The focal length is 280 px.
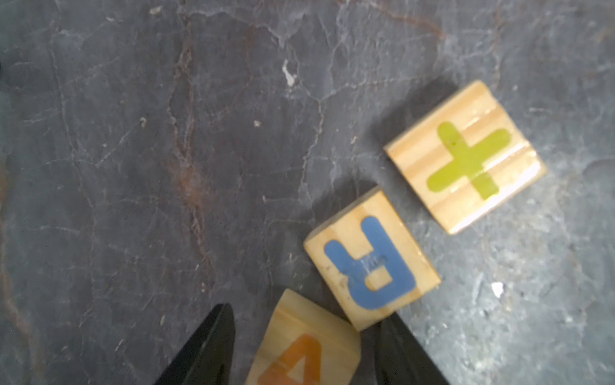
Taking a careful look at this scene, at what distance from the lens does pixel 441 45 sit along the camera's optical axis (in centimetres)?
8.7

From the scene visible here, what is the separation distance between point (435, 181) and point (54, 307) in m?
0.17

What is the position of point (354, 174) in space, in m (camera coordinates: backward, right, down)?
(-0.098, 0.016, -0.006)

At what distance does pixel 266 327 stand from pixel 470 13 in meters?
0.12

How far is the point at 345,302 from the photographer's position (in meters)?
0.09

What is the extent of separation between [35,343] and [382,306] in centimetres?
16.4

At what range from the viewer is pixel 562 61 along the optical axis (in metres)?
0.08

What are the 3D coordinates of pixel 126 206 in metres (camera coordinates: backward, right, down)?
(-0.118, -0.076, 0.005)

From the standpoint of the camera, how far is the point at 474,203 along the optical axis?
79 millimetres

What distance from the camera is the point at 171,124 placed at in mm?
109

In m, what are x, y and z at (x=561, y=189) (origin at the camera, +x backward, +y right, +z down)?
(-0.087, 0.076, -0.001)

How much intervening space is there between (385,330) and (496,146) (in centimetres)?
5.8

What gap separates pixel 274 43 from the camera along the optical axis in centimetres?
9.7

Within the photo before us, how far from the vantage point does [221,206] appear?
109 mm

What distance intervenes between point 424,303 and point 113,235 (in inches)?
4.94

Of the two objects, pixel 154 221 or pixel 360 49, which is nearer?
pixel 360 49

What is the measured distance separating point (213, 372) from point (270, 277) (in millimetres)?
35

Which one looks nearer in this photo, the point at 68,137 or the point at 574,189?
the point at 574,189

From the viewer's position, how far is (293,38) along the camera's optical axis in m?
0.10

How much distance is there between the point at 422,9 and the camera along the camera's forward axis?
0.284ft

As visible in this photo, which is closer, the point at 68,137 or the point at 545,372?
the point at 545,372
